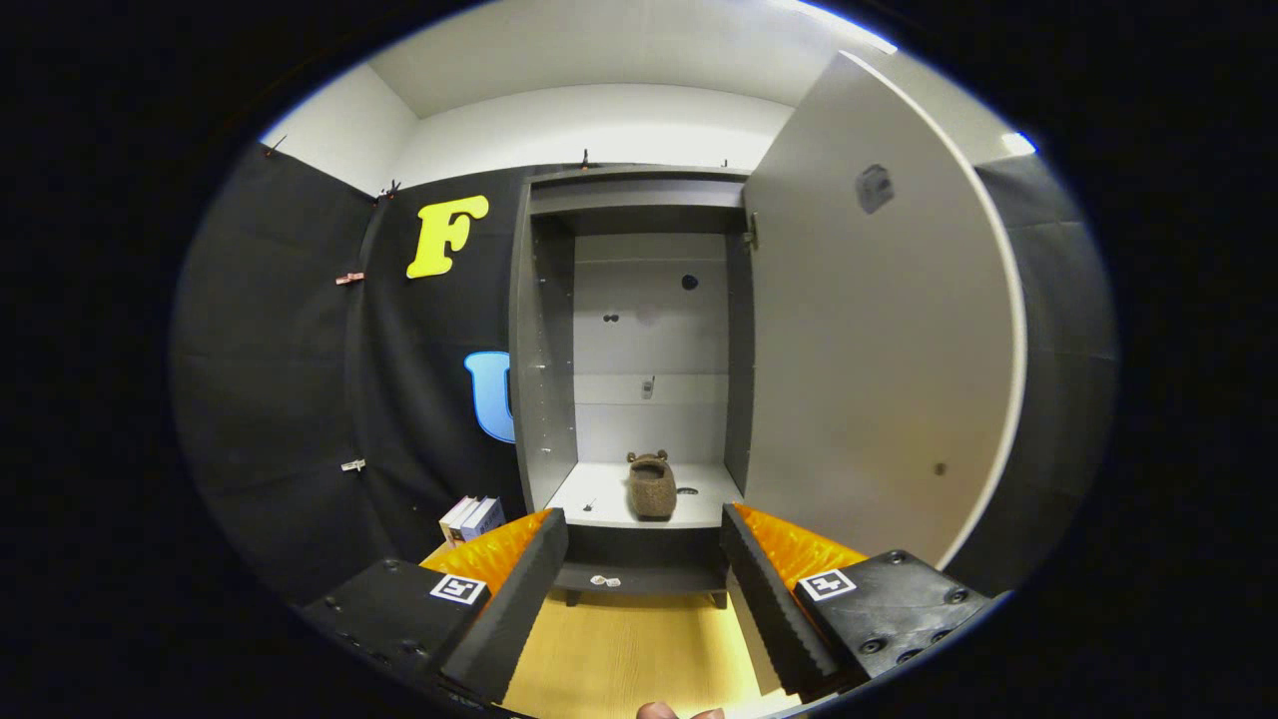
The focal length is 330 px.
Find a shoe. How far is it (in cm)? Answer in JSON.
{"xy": [652, 485], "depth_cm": 49.3}
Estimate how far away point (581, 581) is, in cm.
50.2
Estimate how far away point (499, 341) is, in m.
0.83
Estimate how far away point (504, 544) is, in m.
0.10
